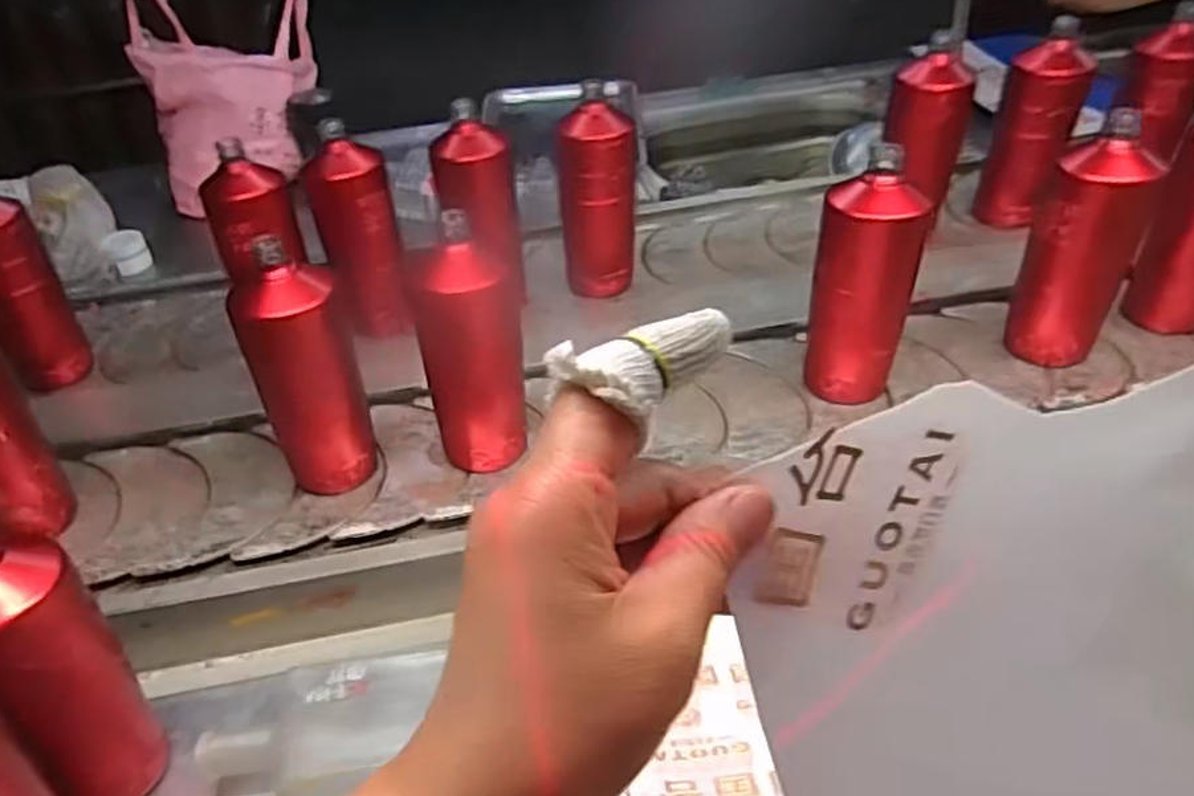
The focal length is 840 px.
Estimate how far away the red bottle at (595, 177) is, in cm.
85.8
